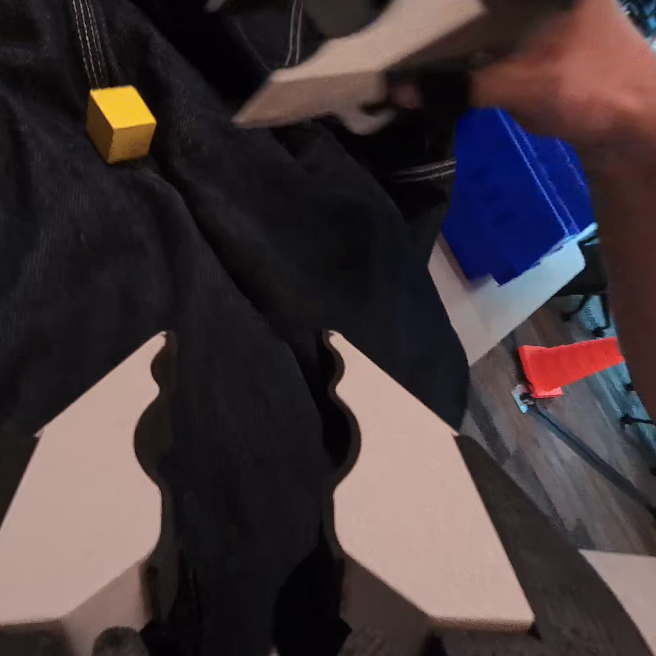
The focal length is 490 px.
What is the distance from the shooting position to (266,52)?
13.45 inches

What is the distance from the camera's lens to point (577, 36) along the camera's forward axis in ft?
0.805

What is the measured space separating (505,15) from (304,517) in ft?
0.723

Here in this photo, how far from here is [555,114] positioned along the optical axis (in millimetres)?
258

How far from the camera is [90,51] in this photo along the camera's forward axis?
25.1cm

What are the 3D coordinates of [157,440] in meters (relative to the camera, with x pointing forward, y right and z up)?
(0.095, -0.037, -0.024)

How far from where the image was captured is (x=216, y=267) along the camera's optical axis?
8.81 inches

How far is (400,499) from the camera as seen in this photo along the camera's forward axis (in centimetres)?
8.0

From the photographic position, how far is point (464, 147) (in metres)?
0.501

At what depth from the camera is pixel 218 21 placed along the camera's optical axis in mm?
290

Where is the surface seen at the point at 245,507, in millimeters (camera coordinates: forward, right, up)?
(204, -39, -81)

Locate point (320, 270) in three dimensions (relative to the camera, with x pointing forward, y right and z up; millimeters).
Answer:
(284, -9, 30)

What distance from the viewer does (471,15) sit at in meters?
0.206
